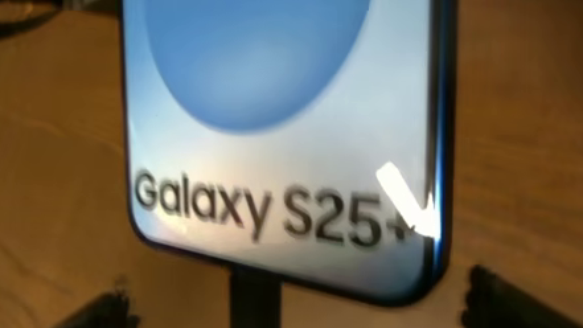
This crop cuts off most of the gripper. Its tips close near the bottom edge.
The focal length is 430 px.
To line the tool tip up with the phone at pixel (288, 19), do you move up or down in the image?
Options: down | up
up

